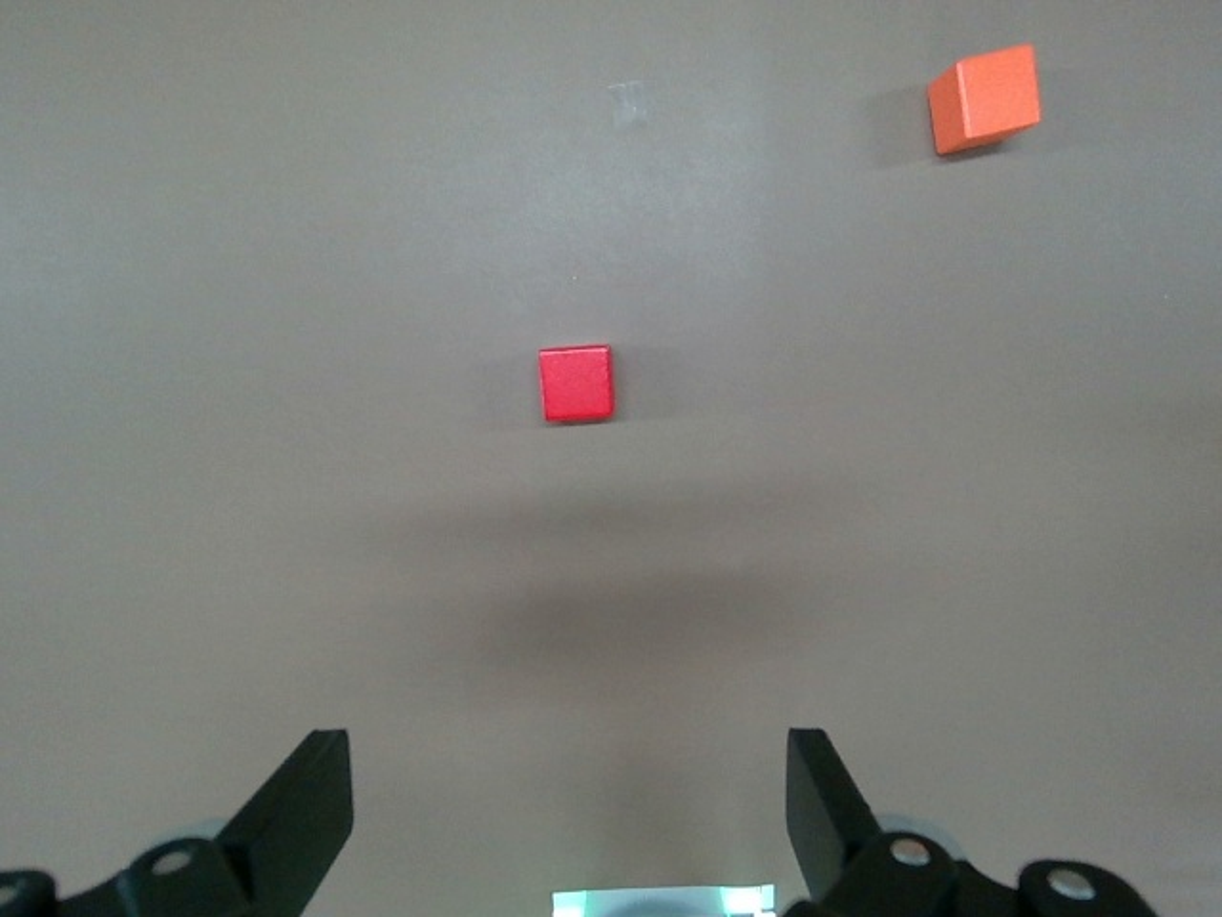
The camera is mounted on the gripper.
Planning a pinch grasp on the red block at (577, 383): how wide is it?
5.0 cm.

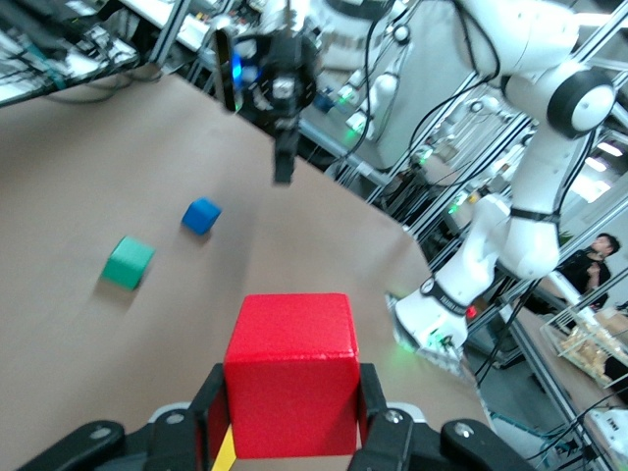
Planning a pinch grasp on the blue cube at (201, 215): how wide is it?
5.7 cm.

